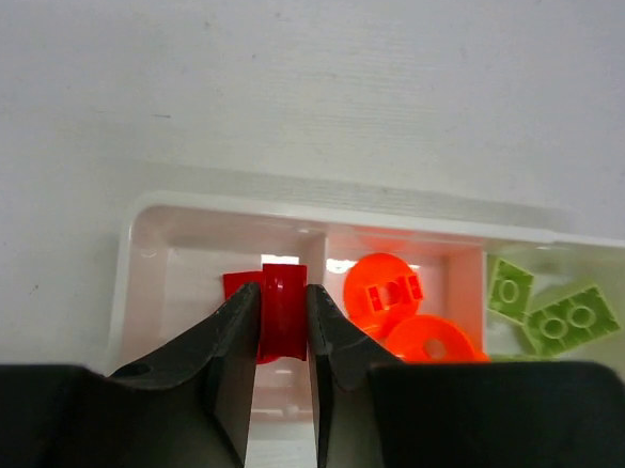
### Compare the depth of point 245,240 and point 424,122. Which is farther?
point 424,122

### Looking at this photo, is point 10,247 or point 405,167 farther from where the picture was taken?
point 405,167

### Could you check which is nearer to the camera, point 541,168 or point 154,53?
point 154,53

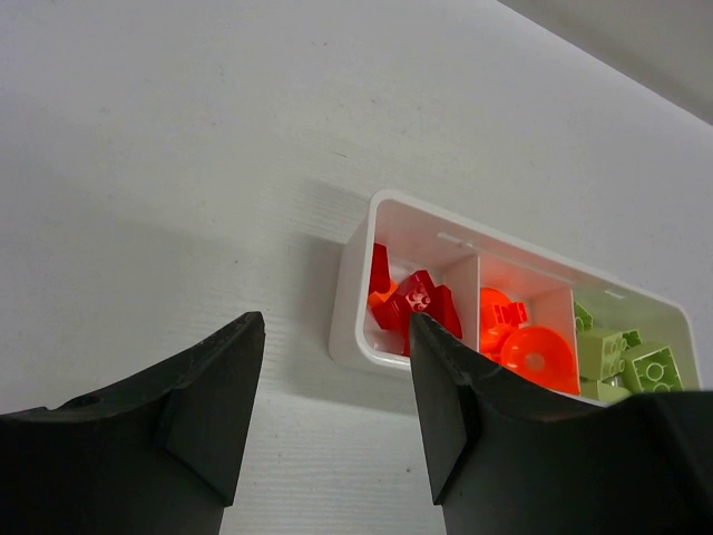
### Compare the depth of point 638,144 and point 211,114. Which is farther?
point 638,144

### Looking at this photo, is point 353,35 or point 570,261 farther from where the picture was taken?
point 353,35

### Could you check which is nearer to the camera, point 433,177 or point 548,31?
point 433,177

